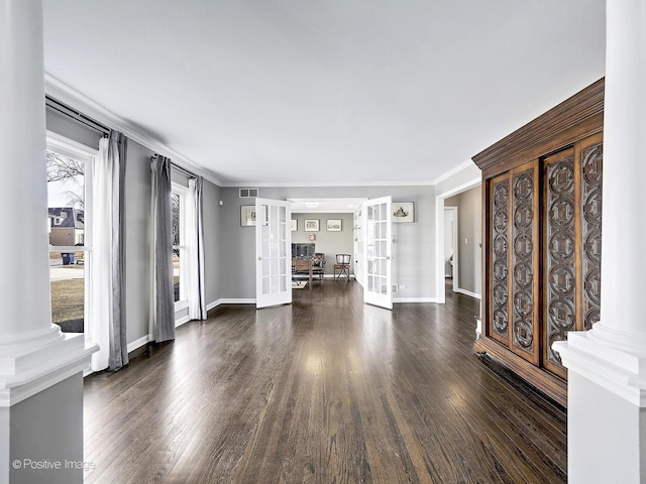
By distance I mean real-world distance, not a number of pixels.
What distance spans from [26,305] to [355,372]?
237cm

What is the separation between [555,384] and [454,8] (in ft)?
8.12

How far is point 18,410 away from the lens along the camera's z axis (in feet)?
3.32

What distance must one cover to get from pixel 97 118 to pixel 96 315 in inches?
70.2

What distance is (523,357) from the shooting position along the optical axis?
263cm

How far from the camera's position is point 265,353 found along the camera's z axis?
11.1 feet

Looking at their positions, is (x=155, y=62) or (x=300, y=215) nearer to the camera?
(x=155, y=62)

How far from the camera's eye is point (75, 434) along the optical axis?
126 cm

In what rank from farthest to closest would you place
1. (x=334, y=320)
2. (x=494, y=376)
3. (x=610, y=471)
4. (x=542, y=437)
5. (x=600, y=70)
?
1. (x=334, y=320)
2. (x=494, y=376)
3. (x=600, y=70)
4. (x=542, y=437)
5. (x=610, y=471)

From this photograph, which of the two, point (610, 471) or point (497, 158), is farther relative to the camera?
point (497, 158)

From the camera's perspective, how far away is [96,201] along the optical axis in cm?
291

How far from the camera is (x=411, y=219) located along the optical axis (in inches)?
243

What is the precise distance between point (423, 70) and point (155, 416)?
2.98 meters

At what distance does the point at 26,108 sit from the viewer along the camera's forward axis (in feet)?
3.62

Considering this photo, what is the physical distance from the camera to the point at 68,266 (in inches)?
110

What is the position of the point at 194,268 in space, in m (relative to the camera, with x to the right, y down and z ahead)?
(-1.94, 0.40, 4.82)

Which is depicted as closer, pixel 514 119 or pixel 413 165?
pixel 514 119

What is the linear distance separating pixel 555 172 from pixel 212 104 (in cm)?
278

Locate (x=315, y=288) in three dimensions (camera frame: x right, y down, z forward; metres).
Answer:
(-0.19, 1.20, 8.17)

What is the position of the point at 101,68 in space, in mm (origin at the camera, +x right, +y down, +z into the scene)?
(-1515, -1190, 2180)

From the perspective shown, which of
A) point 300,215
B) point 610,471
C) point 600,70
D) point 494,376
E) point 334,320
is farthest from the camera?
point 300,215

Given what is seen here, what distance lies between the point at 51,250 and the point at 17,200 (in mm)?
1939

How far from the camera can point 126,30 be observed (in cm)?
178
